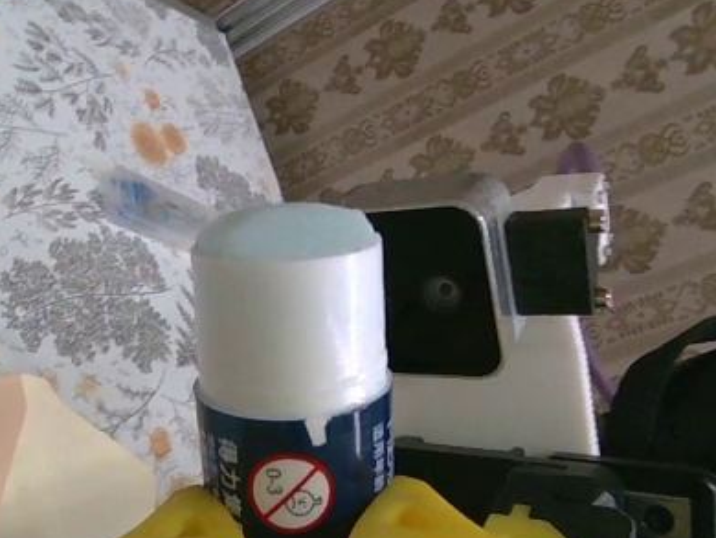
Which is farther away in this picture, the surface at (289, 13) or the surface at (259, 434)?
Farther: the surface at (289, 13)
Which is farther out, the surface at (546, 111) or the glue stick @ (292, 327)?
The surface at (546, 111) is further.
When you look at this picture and think about how far things are from the camera, which would you say is nearer, the surface at (37, 164) or the surface at (604, 122)?
Looks like the surface at (37, 164).
The surface at (212, 19) closer than the surface at (492, 215)? Reply YES or NO.
NO
Distance from the glue stick @ (292, 327) to the surface at (604, 122)? Roughly is fine.
70 cm
